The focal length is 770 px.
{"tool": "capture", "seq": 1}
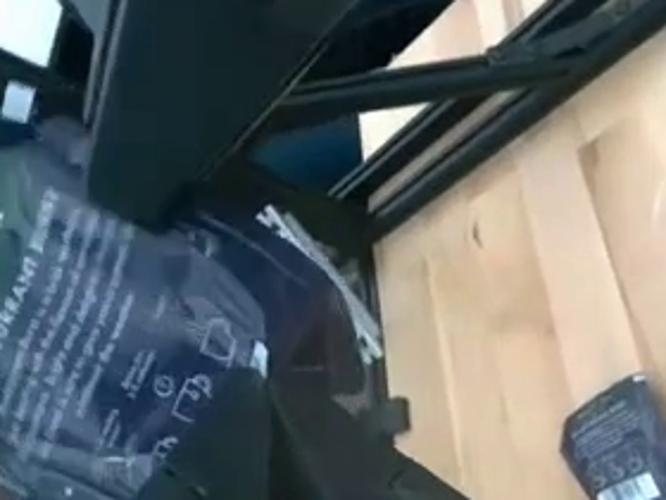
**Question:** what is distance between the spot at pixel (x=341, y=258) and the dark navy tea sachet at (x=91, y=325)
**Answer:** The straight-line distance between the spot at pixel (x=341, y=258) and the dark navy tea sachet at (x=91, y=325) is 0.570 metres.

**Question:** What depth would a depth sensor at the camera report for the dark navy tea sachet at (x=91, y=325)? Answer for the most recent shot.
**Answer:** From where the picture was taken, the dark navy tea sachet at (x=91, y=325) is about 0.119 metres away.

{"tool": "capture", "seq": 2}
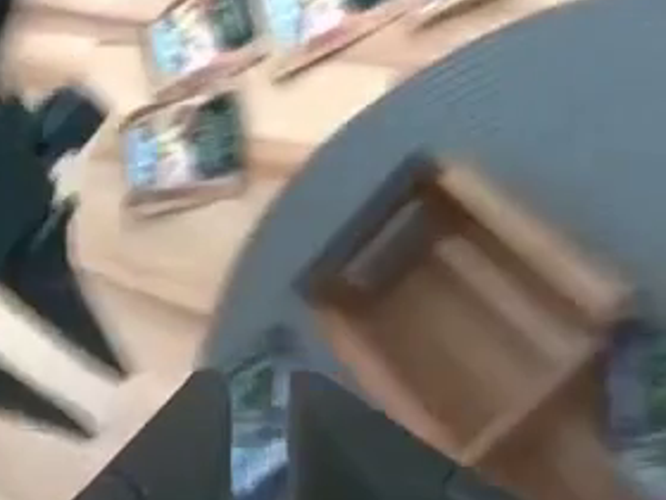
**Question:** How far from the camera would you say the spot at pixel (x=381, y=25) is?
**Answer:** The distance from the camera to the spot at pixel (x=381, y=25) is 0.374 metres.

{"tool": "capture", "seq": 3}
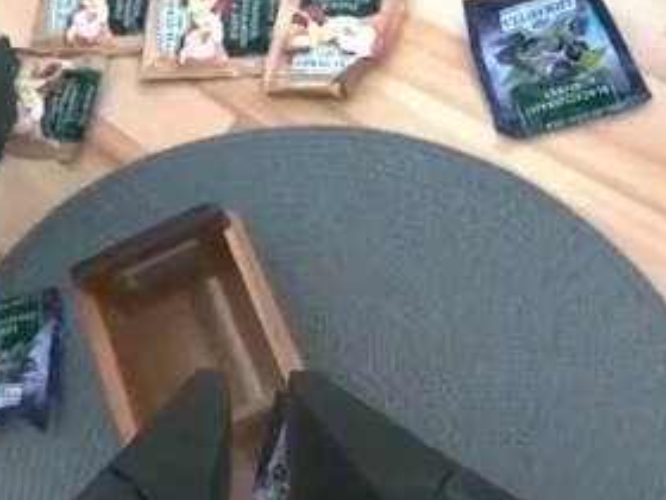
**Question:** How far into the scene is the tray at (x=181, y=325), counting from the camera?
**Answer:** The distance from the camera to the tray at (x=181, y=325) comes out to 0.355 metres.

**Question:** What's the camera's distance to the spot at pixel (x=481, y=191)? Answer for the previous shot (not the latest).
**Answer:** Measured from the camera, the spot at pixel (x=481, y=191) is 0.278 metres away.

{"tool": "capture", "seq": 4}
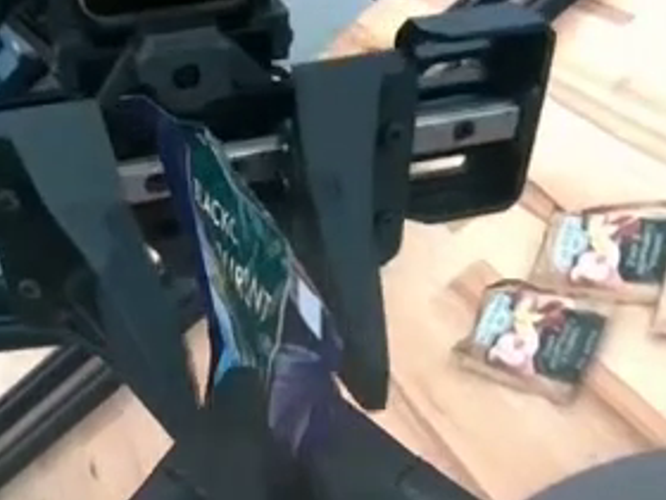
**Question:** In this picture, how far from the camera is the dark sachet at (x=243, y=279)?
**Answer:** The camera sees the dark sachet at (x=243, y=279) at a depth of 0.113 metres.

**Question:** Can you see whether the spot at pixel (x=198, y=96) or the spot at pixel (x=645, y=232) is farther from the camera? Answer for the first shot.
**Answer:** Comparing the spot at pixel (x=198, y=96) with the spot at pixel (x=645, y=232), the object at greater depth is the spot at pixel (x=645, y=232).

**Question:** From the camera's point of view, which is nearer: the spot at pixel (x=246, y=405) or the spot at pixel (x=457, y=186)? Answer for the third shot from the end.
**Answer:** From the camera's viewpoint, the closer of the spot at pixel (x=246, y=405) and the spot at pixel (x=457, y=186) is the spot at pixel (x=457, y=186).

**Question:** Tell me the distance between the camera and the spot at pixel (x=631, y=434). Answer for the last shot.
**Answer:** As far as I can tell, the spot at pixel (x=631, y=434) is 0.421 metres from the camera.

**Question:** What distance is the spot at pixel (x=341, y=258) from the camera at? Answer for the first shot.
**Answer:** The camera sees the spot at pixel (x=341, y=258) at a depth of 0.687 metres.

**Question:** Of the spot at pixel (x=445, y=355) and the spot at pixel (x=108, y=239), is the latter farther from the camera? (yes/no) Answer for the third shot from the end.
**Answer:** Yes

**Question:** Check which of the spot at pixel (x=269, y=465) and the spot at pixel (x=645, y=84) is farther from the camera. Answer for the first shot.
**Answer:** Out of the spot at pixel (x=269, y=465) and the spot at pixel (x=645, y=84), the one further from the camera is the spot at pixel (x=645, y=84).

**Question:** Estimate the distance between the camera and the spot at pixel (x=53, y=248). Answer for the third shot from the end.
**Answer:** The camera sees the spot at pixel (x=53, y=248) at a depth of 0.278 metres.

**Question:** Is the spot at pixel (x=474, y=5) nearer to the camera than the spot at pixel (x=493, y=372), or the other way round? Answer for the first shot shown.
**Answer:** Of the spot at pixel (x=493, y=372) and the spot at pixel (x=474, y=5), nearest the camera position is the spot at pixel (x=493, y=372).

